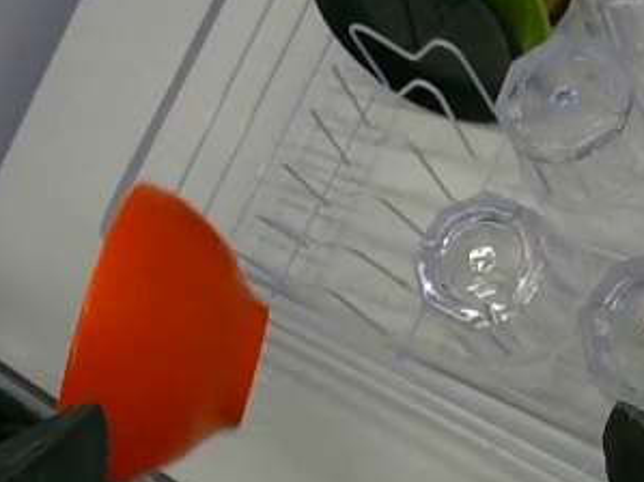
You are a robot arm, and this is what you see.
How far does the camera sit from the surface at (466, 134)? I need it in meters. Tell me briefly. Looking through the camera, the surface at (466, 134) is about 0.55m away.
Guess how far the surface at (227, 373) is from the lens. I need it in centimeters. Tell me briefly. From where the picture was taken, the surface at (227, 373) is about 29cm away.
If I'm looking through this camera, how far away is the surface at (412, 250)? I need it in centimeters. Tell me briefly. Seen from the camera, the surface at (412, 250) lies at a depth of 54cm.
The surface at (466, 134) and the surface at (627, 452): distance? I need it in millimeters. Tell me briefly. The straight-line distance between the surface at (466, 134) and the surface at (627, 452) is 434mm.
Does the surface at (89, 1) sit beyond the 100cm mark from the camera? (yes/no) No.
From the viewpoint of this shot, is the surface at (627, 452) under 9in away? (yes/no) Yes.
